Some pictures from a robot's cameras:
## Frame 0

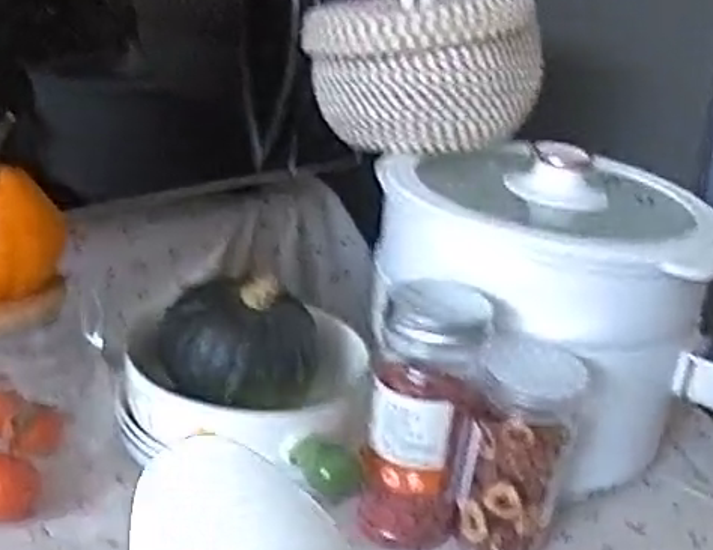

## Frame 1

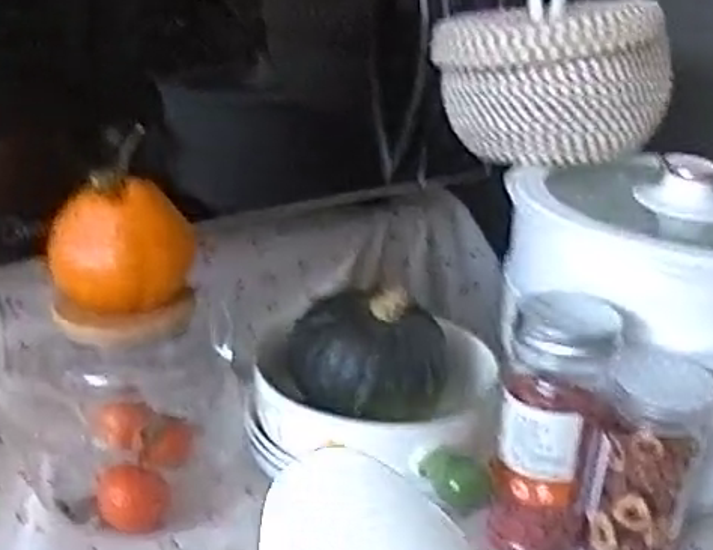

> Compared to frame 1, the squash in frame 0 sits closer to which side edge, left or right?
left
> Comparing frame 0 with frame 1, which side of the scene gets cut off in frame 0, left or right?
left
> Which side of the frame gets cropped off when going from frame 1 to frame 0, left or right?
left
